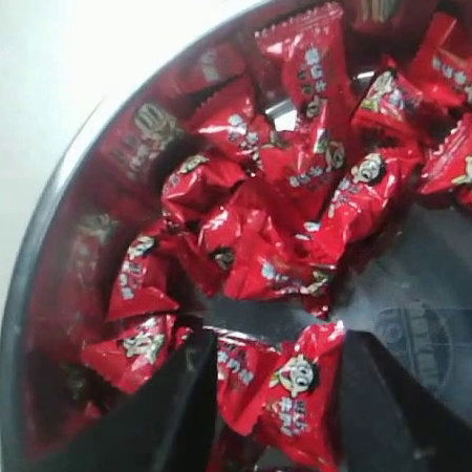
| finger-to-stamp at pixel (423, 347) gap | 6 cm. |
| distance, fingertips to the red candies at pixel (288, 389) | 4 cm. |
